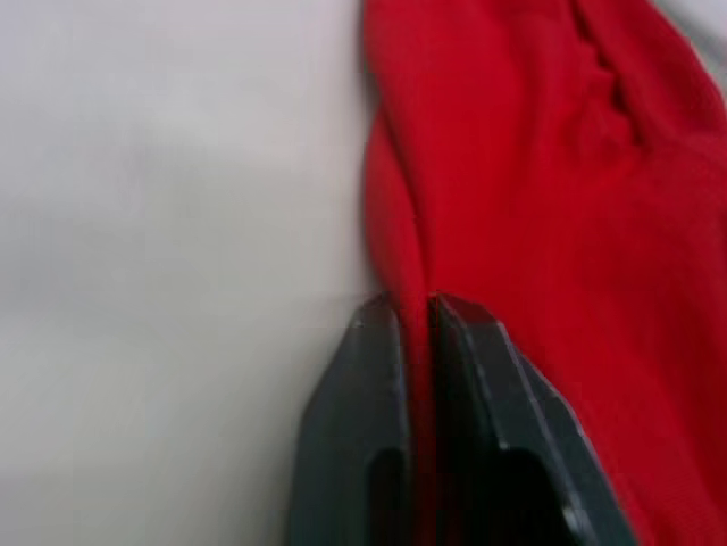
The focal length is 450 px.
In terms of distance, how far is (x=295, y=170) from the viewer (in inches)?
4.12

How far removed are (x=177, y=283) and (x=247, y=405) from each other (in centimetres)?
2.7

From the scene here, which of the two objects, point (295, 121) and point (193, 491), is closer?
point (193, 491)

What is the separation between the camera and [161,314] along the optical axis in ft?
0.272

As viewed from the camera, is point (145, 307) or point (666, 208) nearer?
point (145, 307)

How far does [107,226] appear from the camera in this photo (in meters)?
0.085

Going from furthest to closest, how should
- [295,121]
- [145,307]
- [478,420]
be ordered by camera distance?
[295,121], [145,307], [478,420]

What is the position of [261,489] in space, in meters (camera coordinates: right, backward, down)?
(-0.017, -0.076, 0.037)

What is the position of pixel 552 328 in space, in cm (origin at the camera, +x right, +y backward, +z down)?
(4.4, -10.3, 1.3)

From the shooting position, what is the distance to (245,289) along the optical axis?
0.091m

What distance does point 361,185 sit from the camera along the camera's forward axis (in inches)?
4.19

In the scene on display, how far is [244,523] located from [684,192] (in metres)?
0.154

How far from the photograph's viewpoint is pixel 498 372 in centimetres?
6.5

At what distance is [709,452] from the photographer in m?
0.098

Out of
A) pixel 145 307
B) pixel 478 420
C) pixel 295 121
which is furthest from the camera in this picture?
pixel 295 121

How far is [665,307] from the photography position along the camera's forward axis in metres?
0.119

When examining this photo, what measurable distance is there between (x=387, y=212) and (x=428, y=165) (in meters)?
0.018

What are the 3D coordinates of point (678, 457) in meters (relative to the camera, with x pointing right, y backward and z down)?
(0.070, -0.097, 0.041)

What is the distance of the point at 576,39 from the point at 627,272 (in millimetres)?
107

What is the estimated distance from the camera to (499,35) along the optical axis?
15.3cm

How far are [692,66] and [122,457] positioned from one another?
0.233m

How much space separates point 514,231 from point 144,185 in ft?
0.287

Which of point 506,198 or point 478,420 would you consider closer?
point 478,420
